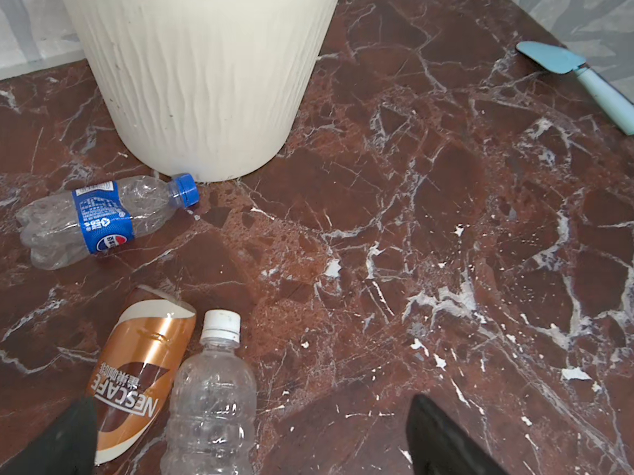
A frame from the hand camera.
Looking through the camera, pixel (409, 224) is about 432 millimeters away.
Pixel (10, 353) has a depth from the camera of 272 millimeters.
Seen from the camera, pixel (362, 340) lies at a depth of 361 millimeters.
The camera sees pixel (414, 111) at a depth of 510 millimeters.
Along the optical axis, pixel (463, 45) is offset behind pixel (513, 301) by 177 millimeters.
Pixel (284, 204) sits 399 millimeters from the camera.
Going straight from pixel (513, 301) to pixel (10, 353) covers 477 millimeters.
